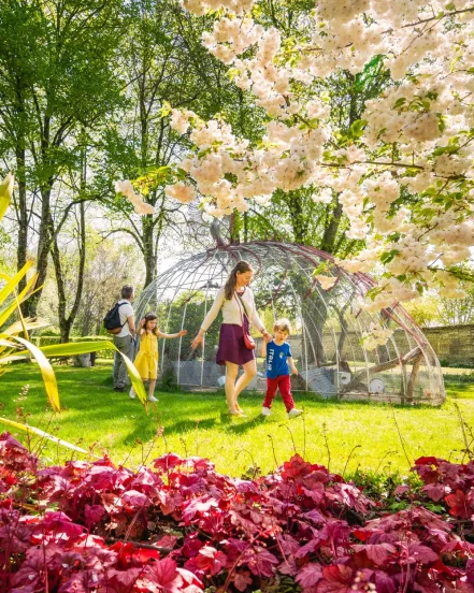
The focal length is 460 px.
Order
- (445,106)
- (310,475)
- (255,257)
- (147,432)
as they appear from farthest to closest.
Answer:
(255,257), (147,432), (445,106), (310,475)

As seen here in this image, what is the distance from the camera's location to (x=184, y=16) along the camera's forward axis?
15962 millimetres

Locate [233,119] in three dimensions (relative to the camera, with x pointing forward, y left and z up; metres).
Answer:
(14.34, 0.11, 5.48)

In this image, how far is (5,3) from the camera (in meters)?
14.1

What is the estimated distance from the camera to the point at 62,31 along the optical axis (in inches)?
608

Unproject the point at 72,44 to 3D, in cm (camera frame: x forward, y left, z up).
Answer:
(1461, 526, 804)

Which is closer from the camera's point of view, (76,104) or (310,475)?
(310,475)

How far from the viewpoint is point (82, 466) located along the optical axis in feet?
6.98

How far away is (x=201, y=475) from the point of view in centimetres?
213

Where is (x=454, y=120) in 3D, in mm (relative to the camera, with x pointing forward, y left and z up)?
(3080, -1418, 1149)

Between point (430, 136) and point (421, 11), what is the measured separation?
5.24 feet

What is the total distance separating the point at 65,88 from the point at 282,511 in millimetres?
14923

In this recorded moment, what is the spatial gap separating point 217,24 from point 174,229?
592 inches

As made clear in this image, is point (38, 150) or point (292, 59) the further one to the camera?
point (38, 150)

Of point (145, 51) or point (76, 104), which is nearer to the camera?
point (76, 104)

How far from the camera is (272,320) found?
9411 mm

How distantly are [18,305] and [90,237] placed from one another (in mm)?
25101

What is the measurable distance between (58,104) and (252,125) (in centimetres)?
606

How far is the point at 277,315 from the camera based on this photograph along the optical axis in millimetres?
9385

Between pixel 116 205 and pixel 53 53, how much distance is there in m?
4.88

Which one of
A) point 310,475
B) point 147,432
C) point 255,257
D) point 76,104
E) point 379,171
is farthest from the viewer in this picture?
point 76,104

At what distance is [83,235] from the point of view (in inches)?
759

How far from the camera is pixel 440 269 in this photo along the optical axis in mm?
2671
